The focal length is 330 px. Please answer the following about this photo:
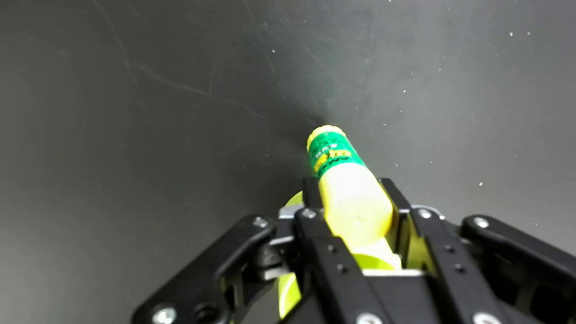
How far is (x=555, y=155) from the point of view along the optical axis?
0.910 ft

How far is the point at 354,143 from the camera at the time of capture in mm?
266

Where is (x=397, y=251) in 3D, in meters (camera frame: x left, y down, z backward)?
(-0.046, 0.038, -0.141)

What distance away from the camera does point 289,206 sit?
0.145 metres

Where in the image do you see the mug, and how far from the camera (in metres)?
[289,293], 0.197 metres

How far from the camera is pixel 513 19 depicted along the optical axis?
0.237 metres

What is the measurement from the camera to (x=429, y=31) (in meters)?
0.237

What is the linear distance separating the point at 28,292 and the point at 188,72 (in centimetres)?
26.2

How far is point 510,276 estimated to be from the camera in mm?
114

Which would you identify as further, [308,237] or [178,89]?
[178,89]

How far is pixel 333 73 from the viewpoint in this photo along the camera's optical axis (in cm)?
24.5

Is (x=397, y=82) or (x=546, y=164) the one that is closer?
(x=397, y=82)

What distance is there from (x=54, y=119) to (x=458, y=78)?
30.8 cm

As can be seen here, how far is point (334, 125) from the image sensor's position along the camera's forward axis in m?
0.260

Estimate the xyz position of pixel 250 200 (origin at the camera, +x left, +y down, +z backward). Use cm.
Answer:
(3.3, 3.1, -28.1)

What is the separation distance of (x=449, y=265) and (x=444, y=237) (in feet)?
0.052

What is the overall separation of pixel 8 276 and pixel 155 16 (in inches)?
10.75

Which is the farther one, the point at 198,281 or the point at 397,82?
the point at 397,82
